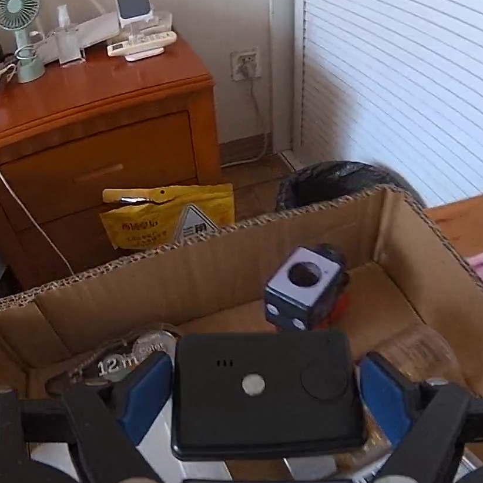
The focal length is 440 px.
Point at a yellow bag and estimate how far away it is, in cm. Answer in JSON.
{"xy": [167, 215], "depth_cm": 78.3}
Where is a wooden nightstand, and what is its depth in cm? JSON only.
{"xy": [84, 138], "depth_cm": 66.7}
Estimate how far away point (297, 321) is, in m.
0.213
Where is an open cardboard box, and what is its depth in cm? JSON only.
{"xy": [460, 268], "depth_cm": 20.2}
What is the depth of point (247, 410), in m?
0.133
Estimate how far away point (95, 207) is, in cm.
76.9
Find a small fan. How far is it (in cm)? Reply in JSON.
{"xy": [17, 9], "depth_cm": 63.7}
